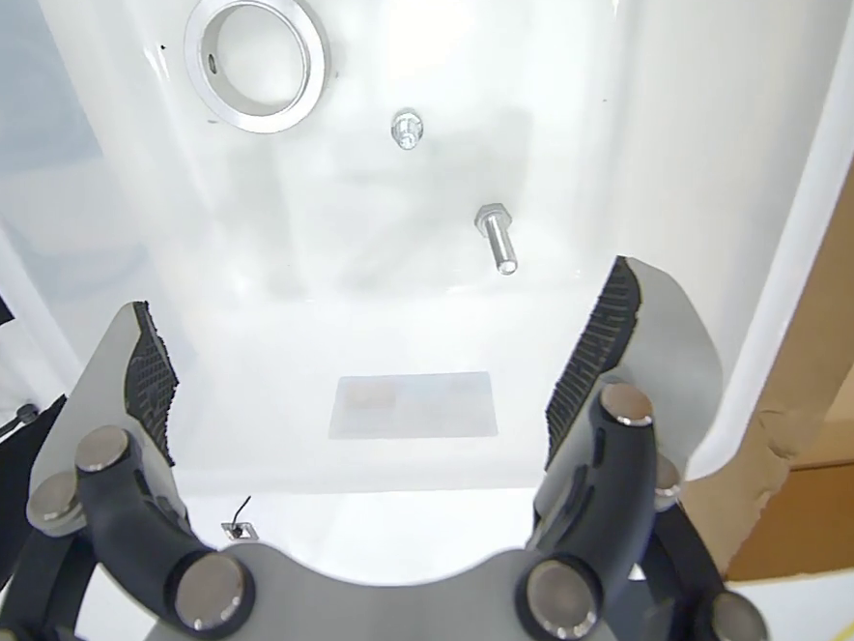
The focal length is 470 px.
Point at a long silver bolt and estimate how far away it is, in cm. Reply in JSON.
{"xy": [494, 219], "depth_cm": 19.6}
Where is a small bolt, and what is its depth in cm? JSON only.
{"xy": [408, 127], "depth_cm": 18.1}
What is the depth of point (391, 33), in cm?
16.3
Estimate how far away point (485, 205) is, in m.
0.199
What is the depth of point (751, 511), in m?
0.208
